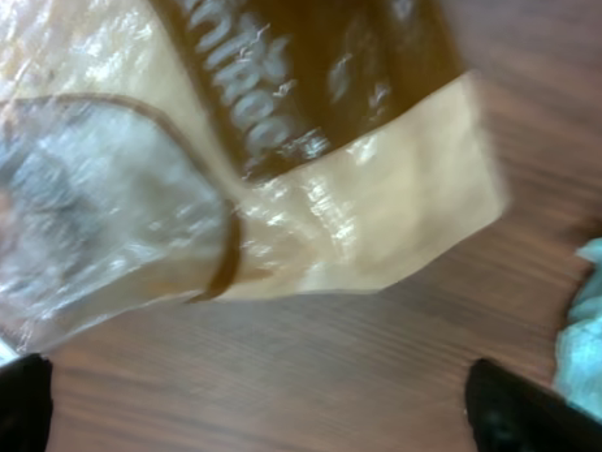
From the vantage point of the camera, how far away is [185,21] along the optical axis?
96 millimetres

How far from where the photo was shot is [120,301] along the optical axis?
0.128 metres

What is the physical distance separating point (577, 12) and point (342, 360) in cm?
12.8

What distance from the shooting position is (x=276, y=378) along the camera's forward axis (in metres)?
0.173

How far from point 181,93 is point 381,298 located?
0.307 ft

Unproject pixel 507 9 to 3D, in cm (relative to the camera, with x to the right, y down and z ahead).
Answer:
(5.1, -5.3, 10.6)

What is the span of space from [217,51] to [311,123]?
1.10 inches

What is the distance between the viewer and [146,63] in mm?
104

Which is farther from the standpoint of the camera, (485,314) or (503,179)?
(485,314)

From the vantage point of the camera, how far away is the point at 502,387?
8.4 cm

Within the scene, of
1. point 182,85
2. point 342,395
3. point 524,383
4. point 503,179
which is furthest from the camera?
point 342,395

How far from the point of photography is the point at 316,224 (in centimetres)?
11.8

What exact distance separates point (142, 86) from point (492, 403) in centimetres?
10.9

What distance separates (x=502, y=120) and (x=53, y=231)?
132mm

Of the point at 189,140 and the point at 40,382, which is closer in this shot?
the point at 40,382

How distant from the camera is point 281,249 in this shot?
12.4 centimetres

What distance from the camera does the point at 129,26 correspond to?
10.0 cm

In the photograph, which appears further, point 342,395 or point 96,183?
point 342,395

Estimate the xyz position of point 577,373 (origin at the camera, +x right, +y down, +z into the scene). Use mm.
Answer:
(91, 48, 145)

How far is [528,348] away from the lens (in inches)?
5.89

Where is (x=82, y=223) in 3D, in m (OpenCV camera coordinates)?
(-0.065, -0.001, 0.121)

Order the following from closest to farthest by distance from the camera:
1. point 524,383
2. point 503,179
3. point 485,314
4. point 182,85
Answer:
point 524,383, point 182,85, point 503,179, point 485,314
